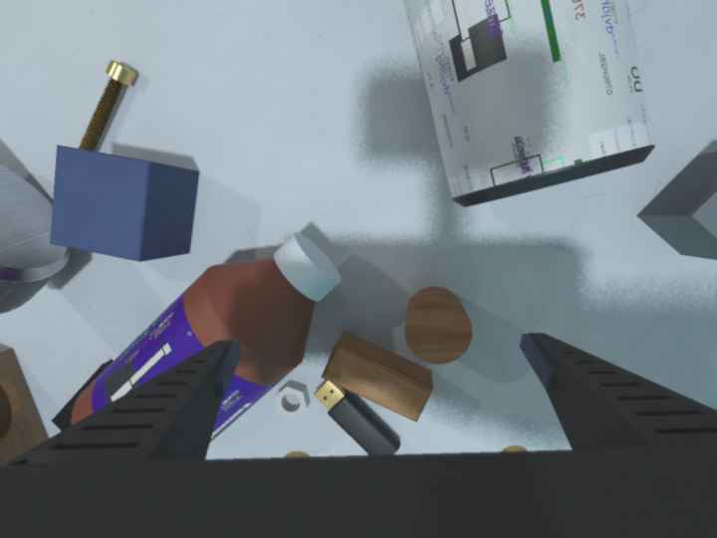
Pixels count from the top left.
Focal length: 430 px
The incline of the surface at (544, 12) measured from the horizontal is 4 deg.
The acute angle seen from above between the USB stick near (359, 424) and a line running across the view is 44 deg.
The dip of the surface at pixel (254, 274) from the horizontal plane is 52 deg.
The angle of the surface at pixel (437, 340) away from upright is 90 deg.
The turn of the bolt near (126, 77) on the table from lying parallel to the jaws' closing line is 58 deg.
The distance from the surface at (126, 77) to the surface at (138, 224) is 0.086 metres.
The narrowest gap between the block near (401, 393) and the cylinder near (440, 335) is 0.013 metres.
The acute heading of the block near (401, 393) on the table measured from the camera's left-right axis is 23 deg.
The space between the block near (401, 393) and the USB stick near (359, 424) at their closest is 0.008 metres.
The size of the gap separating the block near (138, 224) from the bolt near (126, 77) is 0.012 metres.
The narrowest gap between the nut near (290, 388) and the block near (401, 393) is 0.021 metres.
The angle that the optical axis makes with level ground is 80 deg.
